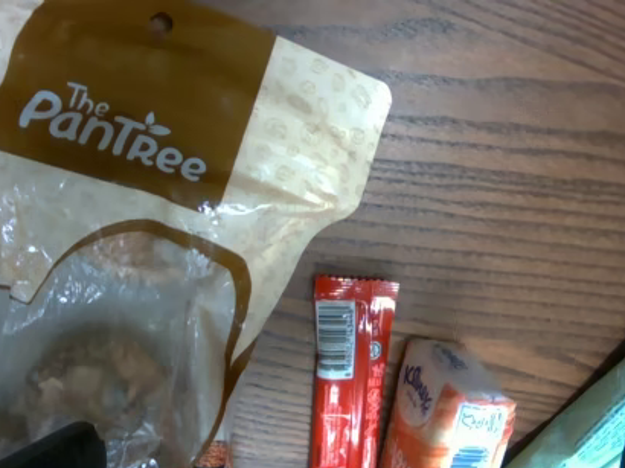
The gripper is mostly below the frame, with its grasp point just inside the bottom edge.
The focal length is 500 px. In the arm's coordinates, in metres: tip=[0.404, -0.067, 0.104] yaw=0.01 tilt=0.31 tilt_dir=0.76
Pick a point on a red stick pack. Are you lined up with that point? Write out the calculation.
Red stick pack: at (352, 302)
Spot straight below the gripper: (291, 294)
Error right in the picture ≈ 0.023 m
Error up in the picture ≈ -0.001 m
Picture right, in the arm's axes = (cos(yaw), sin(yaw)) = (cos(0.01), sin(0.01)) = (1.000, 0.010)
Picture up, in the arm's axes = (-sin(yaw), cos(yaw)) = (-0.010, 1.000)
Move = error right × picture right + error up × picture up = 0.023 × (1.000, 0.010) + (-0.001) × (-0.010, 1.000) = (0.023, -0.001) m
Target = tip + move = (0.404, -0.067) + (0.023, -0.001) = (0.427, -0.068) m
Distance to move = √(0.023² + (-0.001)²) = 0.023 m
Lined up (within 0.02 m)? 0.023 ≥ 0.02, so no
